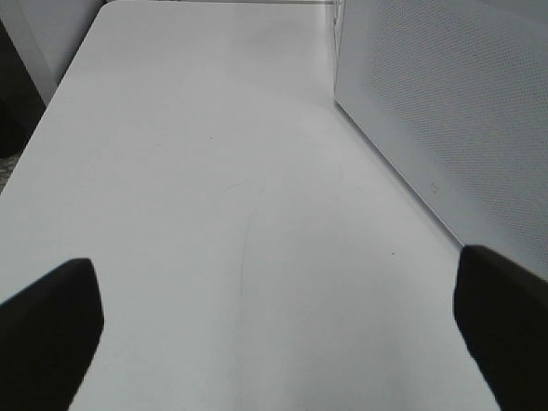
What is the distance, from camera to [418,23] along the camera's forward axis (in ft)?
1.221

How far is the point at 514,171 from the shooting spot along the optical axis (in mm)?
333

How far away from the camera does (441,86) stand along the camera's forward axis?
373mm

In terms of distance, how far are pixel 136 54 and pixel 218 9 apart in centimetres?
15.5

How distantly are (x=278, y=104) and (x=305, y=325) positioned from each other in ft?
0.937

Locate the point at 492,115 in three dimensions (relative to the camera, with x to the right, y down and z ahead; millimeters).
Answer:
(160, -66, 334)

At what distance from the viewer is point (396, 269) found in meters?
0.419

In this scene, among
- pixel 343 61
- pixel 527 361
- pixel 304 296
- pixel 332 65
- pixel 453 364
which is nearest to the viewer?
pixel 527 361

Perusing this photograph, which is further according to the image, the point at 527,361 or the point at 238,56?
the point at 238,56

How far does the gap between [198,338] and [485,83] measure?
295mm

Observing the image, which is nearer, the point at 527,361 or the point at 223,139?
the point at 527,361

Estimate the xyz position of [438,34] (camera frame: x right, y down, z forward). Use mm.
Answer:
(129, -134, 355)

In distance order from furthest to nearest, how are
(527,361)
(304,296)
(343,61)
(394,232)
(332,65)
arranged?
1. (332,65)
2. (343,61)
3. (394,232)
4. (304,296)
5. (527,361)

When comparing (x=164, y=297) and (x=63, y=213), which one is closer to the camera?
(x=164, y=297)

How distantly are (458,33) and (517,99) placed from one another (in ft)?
0.226

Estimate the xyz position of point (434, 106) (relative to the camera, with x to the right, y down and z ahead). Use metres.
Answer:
(0.137, -0.085, 0.390)

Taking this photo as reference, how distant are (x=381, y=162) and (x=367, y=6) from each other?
160 millimetres

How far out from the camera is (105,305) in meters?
0.402

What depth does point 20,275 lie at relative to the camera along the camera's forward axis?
1.379ft

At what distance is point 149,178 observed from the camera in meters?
0.490

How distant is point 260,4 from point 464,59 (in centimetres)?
45.4

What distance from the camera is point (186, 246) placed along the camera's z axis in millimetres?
437

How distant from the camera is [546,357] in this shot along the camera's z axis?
0.089 meters
